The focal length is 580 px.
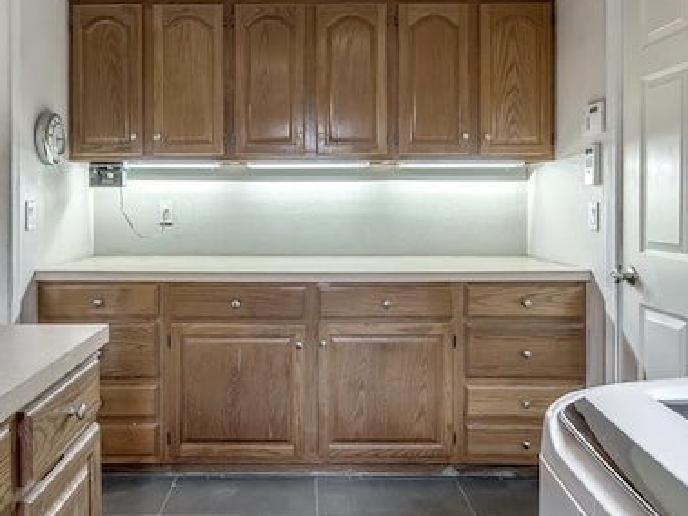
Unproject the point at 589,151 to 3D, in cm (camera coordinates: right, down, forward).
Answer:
(101, -45, 253)

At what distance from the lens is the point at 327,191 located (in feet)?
10.1

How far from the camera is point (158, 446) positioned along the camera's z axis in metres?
2.51

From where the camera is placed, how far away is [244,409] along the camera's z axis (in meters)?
2.53

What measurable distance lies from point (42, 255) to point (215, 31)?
1301 millimetres

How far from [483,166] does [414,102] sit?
0.55 m

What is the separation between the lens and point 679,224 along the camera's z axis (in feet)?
6.58

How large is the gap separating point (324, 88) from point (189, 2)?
769 millimetres

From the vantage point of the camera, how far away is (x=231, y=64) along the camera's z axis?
270 cm

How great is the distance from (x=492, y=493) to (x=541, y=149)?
1.55 metres

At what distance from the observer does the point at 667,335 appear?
83.5 inches

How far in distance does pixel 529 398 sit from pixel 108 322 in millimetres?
1817

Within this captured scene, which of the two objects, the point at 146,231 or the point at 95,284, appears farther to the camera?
the point at 146,231

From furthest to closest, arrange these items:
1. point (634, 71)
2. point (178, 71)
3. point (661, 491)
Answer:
point (178, 71), point (634, 71), point (661, 491)

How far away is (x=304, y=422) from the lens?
2557 mm

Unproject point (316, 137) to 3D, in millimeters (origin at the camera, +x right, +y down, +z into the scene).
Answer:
(-138, -585, 2771)

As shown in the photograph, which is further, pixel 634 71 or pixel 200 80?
pixel 200 80

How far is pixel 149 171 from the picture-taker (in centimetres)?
295

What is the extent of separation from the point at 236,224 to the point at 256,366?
2.80 ft

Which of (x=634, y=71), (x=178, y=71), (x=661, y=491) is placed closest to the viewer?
(x=661, y=491)

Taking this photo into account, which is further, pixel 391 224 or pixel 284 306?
pixel 391 224

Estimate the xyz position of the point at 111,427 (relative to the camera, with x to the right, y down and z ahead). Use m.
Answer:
(-1.00, 0.72, 2.47)

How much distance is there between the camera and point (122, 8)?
2.64 m
